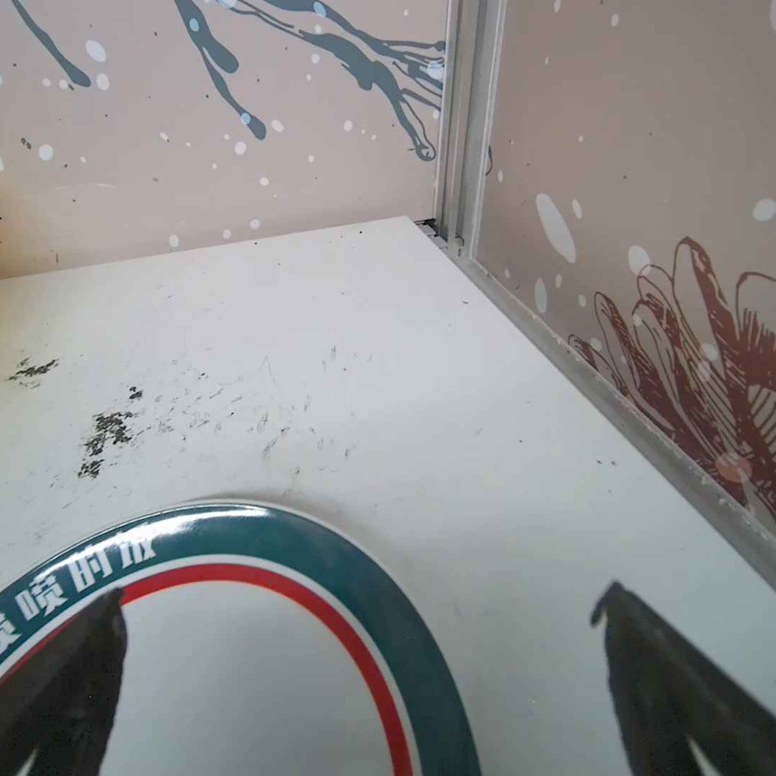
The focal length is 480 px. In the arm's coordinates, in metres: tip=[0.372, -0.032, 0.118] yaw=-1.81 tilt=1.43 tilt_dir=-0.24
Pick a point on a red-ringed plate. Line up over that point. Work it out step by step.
Red-ringed plate: at (277, 535)
Where the gripper would land: below the image
Offset right in the image ≈ -0.038 m
Offset up in the image ≈ 0.079 m
Image right, in the arm's axes = (cos(yaw), sin(yaw)) = (cos(-1.81), sin(-1.81)) = (-0.237, -0.972)
Image up, in the arm's axes = (-sin(yaw), cos(yaw)) = (0.972, -0.237)
Move = offset right × image right + offset up × image up = -0.038 × (-0.237, -0.972) + 0.079 × (0.972, -0.237) = (0.086, 0.018) m
New position = tip + move = (0.372, -0.032) + (0.086, 0.018) = (0.458, -0.014) m
Length of the move = √(0.086² + 0.018²) = 0.088 m
Lined up before the move (within 0.02 m)? 0.088 ≥ 0.02, so no
